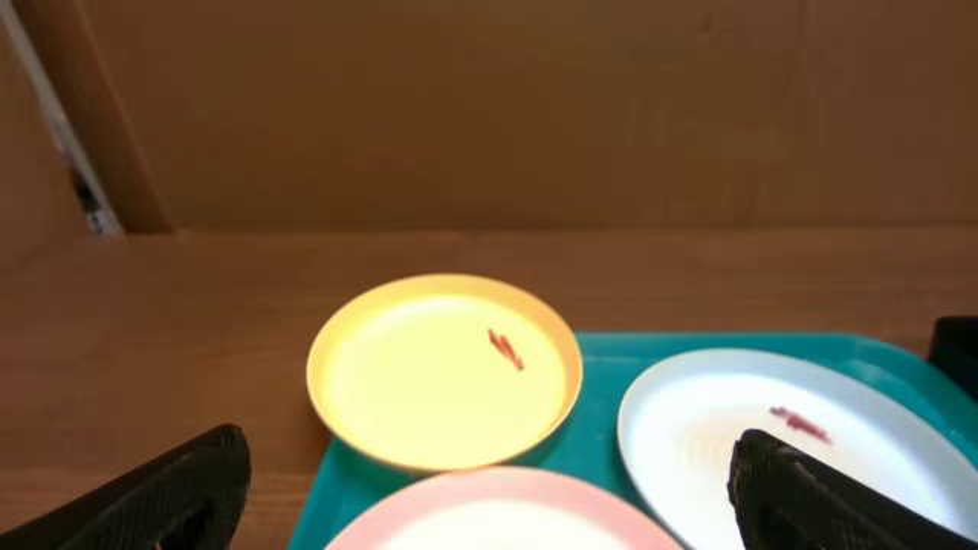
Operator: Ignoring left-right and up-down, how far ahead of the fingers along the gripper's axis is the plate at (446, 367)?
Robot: 224 millimetres
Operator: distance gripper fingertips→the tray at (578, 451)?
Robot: 233 millimetres
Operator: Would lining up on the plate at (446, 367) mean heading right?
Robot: No
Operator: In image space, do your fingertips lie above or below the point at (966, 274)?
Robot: Below
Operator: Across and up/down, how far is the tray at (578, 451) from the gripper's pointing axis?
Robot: Right 54 millimetres / down 162 millimetres
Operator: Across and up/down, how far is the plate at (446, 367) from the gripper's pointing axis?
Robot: Left 32 millimetres / down 146 millimetres
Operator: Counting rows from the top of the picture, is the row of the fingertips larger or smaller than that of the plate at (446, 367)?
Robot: Larger
